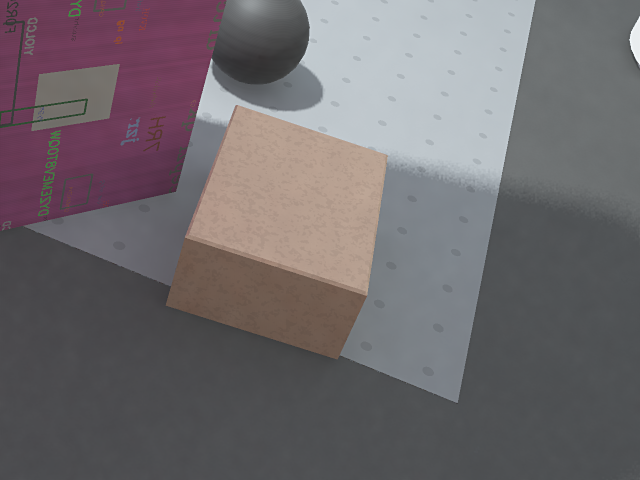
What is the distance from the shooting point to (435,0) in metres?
0.49

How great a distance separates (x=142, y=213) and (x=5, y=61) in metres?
0.08

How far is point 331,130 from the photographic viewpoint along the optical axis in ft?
1.25

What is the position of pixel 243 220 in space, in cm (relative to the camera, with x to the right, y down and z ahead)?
(-2.1, -0.5, 28.4)

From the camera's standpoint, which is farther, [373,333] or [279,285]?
[373,333]

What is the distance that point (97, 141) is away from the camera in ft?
0.95

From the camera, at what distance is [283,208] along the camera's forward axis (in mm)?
293

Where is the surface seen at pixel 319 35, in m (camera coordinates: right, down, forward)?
(0.000, -0.087, 0.432)

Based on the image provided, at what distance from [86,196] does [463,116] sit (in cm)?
17.7

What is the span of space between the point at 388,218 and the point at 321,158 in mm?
46

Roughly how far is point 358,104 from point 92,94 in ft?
0.48

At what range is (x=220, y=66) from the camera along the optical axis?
1.229 ft

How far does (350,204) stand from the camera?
0.996 ft

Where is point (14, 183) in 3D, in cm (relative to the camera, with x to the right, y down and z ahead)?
(-8.5, -1.6, 28.3)

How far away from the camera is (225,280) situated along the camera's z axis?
28.0 cm

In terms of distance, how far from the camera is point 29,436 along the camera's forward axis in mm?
246

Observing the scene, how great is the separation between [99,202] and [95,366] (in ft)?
0.20

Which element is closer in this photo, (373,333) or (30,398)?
(30,398)

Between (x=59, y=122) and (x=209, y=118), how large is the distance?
3.69 inches

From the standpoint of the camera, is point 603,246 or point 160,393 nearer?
point 160,393

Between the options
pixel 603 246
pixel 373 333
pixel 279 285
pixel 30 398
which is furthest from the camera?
pixel 603 246

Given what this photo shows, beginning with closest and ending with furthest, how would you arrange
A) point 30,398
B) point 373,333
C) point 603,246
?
point 30,398 → point 373,333 → point 603,246

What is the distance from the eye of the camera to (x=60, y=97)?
271 mm
